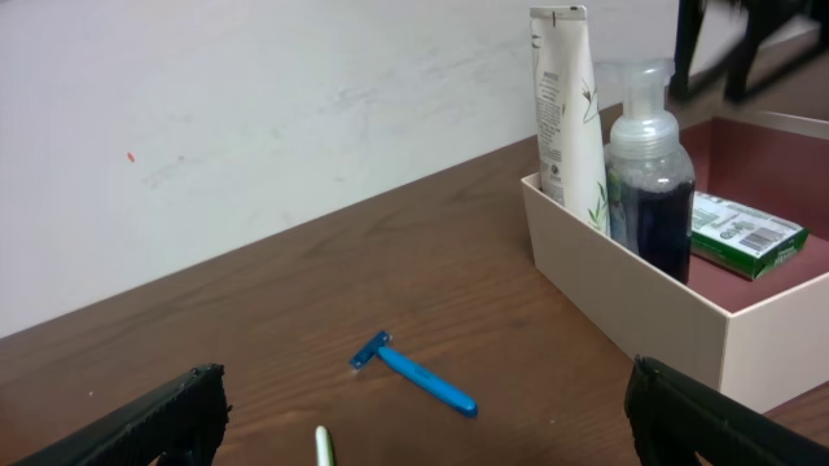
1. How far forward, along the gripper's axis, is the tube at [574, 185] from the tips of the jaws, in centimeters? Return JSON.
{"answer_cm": 22.1}
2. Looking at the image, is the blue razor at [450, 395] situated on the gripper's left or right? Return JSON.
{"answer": "right"}
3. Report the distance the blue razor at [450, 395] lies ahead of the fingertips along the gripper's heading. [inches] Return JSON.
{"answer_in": 5.3}
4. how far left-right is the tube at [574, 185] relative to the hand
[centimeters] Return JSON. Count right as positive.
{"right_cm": 11.5}
